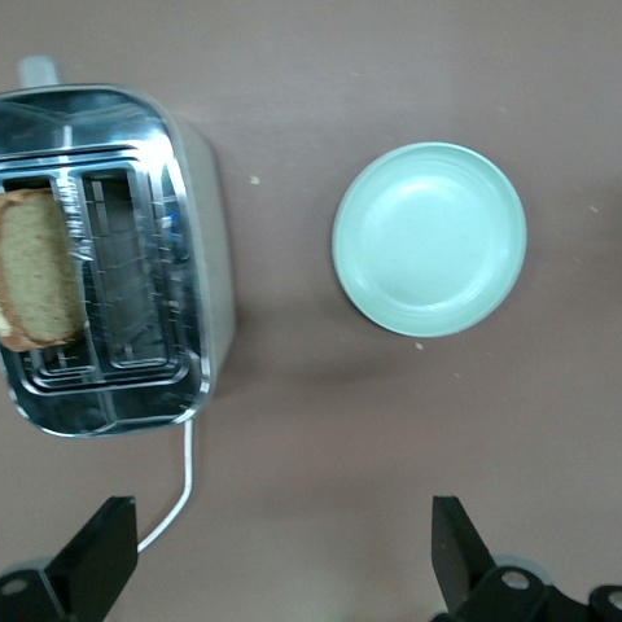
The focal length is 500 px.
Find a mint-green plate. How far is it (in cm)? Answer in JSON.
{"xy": [430, 227], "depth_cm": 53.1}
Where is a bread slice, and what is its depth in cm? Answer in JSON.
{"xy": [18, 245], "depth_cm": 31.7}
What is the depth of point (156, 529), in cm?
59.9
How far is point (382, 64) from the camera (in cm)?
49.7
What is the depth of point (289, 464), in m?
0.592
